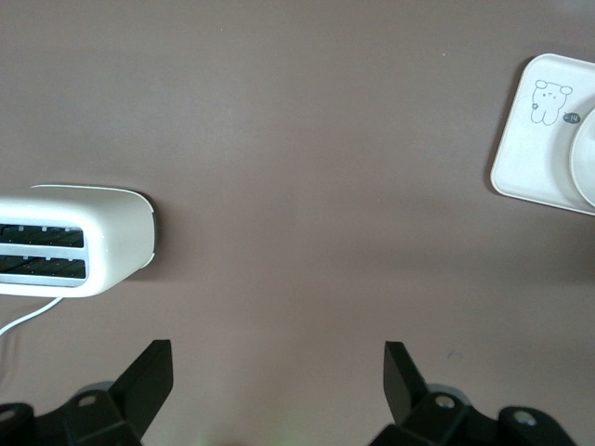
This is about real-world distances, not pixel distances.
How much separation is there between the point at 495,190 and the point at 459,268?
14.4 centimetres

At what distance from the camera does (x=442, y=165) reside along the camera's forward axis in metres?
0.589

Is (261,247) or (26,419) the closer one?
(26,419)

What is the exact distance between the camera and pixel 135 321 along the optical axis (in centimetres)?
64.4

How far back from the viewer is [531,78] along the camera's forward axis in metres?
0.558

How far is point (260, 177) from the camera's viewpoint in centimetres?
59.3

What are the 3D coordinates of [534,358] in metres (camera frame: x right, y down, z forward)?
(0.428, 0.241, 0.654)

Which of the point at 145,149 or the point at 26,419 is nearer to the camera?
the point at 26,419

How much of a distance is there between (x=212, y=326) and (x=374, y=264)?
0.308 m

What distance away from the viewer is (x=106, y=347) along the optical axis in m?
0.655

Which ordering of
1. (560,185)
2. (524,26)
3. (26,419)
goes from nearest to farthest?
1. (26,419)
2. (524,26)
3. (560,185)

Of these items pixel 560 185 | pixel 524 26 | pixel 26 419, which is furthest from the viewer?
pixel 560 185

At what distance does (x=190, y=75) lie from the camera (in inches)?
22.13

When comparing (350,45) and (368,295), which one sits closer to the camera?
(350,45)

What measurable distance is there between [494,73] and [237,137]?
1.369 ft

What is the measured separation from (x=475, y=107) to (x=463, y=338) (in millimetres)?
401

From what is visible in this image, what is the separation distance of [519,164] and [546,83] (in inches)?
5.09

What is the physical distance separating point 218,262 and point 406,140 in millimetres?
373

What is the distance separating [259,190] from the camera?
0.597 m

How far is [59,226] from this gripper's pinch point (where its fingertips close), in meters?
0.413

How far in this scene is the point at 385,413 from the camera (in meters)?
0.678

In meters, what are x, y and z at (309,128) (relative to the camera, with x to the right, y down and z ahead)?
(0.014, -0.158, 0.577)

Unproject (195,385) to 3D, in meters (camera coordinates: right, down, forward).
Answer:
(-0.196, 0.295, 0.669)

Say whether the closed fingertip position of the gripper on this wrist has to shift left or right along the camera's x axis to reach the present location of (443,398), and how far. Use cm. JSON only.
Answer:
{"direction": "right", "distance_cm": 5.3}

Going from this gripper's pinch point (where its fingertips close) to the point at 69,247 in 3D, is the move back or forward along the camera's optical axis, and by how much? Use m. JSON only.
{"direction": "forward", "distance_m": 0.297}

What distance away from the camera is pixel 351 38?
55.1 centimetres

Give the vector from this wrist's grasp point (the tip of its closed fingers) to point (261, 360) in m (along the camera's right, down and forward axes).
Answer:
(-0.061, 0.181, 0.494)
